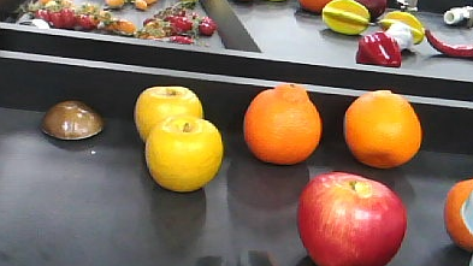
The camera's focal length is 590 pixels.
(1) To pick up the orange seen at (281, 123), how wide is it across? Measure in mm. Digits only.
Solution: 92
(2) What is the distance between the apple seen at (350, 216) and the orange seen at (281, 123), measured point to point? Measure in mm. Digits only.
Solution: 205
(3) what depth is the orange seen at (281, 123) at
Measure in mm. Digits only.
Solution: 687
